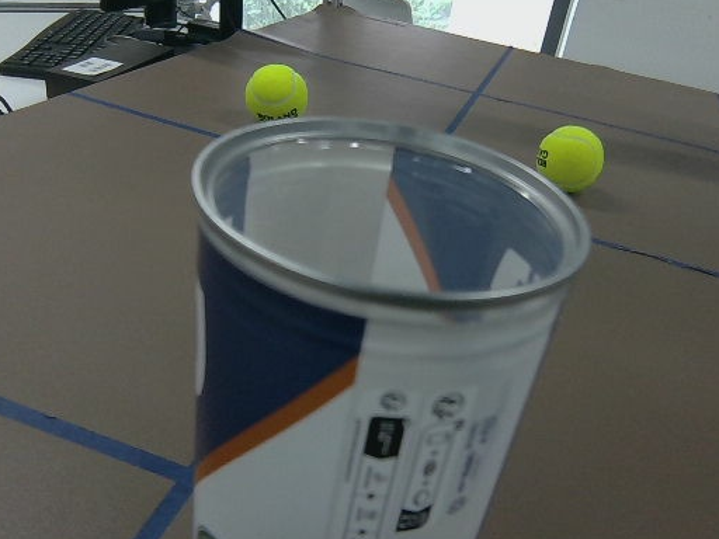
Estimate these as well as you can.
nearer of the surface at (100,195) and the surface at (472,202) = surface at (472,202)
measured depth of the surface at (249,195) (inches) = 6
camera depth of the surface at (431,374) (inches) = 4
